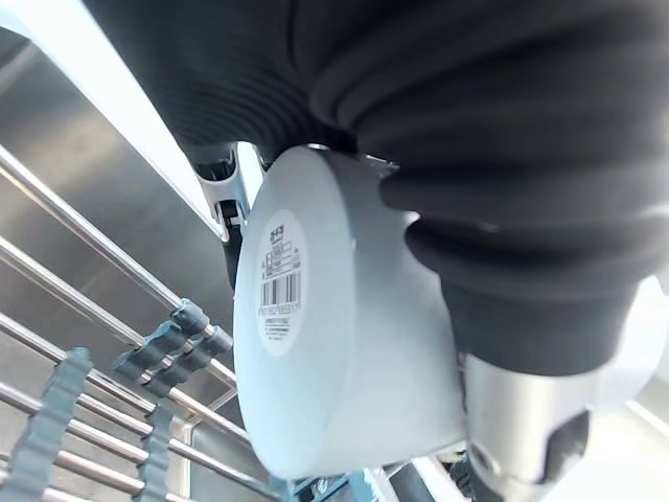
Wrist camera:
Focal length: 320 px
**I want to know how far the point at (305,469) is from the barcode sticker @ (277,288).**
Close to 4.5 centimeters.

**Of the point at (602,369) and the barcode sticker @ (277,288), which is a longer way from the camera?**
The barcode sticker @ (277,288) is the farther one.

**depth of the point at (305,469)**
7.3 centimeters or so.

